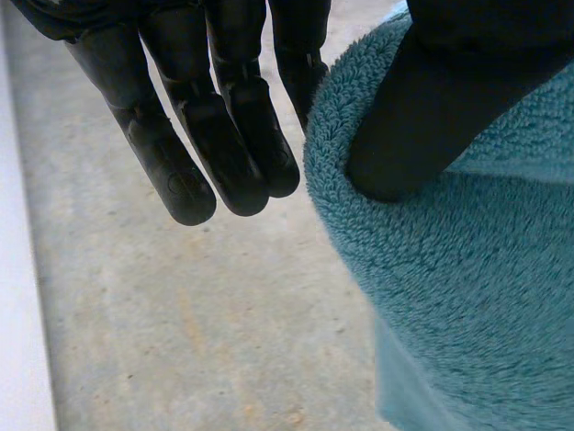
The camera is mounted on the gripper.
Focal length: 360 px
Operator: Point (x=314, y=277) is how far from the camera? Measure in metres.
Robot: Depth: 0.595 metres.
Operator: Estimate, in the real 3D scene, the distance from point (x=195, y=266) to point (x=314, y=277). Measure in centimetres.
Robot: It's about 20.2 centimetres.
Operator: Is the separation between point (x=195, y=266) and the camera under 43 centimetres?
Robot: nope
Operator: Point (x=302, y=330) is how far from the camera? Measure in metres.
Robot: Depth: 0.559 metres.
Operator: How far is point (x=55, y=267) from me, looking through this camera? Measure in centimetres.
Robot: I'd estimate 62.0 centimetres.
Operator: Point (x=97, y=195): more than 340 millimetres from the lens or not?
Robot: yep
